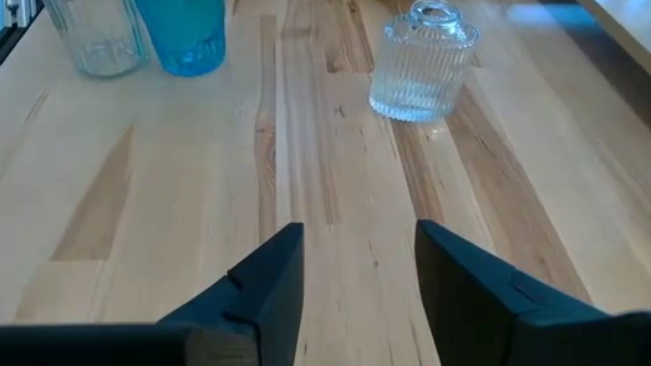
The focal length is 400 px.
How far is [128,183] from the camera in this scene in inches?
10.22

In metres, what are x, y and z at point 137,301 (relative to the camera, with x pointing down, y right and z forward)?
(0.062, -0.099, 0.212)

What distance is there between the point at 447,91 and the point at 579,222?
0.12 meters

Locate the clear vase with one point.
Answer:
(91, 14)

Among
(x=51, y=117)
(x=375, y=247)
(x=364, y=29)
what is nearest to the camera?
(x=375, y=247)

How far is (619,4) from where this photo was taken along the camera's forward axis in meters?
0.36

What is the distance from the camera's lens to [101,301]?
0.691 ft

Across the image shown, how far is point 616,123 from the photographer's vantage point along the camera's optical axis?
32.5 cm

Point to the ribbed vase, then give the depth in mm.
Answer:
(422, 57), 274 mm

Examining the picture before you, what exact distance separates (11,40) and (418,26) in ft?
1.16

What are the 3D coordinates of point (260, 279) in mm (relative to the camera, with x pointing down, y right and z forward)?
(17, -11, 72)

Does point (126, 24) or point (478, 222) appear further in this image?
point (126, 24)

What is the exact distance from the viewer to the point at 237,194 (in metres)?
0.26

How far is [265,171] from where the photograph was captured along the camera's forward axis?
27.3 centimetres

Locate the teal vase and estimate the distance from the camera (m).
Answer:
(177, 14), 0.288 m

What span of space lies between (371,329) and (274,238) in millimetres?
139

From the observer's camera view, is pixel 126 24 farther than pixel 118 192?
Yes

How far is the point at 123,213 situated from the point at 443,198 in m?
0.20

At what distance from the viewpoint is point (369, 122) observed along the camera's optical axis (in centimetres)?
31.0

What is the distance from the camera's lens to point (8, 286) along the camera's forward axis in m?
0.21
